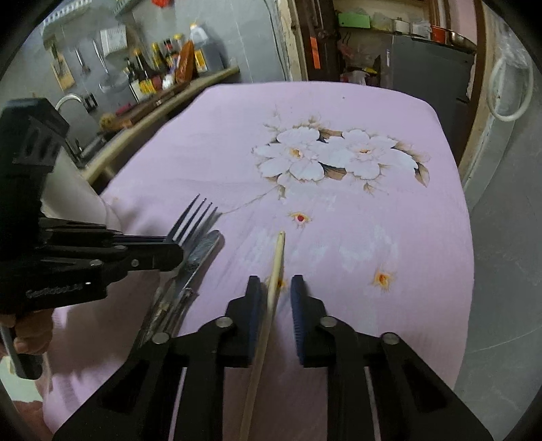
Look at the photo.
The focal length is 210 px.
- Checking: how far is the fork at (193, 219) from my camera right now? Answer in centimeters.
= 17.5
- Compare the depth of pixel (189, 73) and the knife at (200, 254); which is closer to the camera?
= knife at (200, 254)
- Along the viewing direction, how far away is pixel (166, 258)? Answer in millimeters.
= 131
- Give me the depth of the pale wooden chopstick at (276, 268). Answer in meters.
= 0.130
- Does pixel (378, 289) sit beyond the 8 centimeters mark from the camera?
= yes
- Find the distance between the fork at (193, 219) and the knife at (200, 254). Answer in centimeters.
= 4.2
